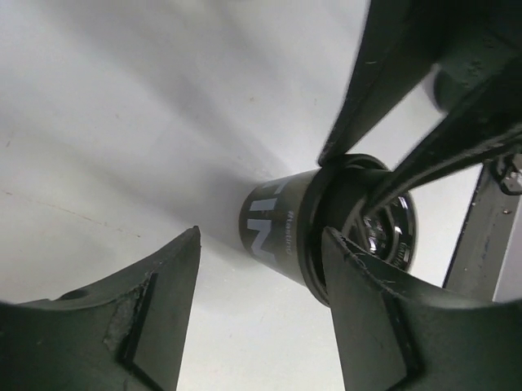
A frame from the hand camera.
What's the approach distance from the fingertips to the cup at column 273, row 220? Measure in inches. Reply in plain English. 1.3 in forward.
what's the side-to-side gap from the fingers to the cup at column 273, row 220
Measure in inches. Reply in plain English. It's 0.3 in to the right.
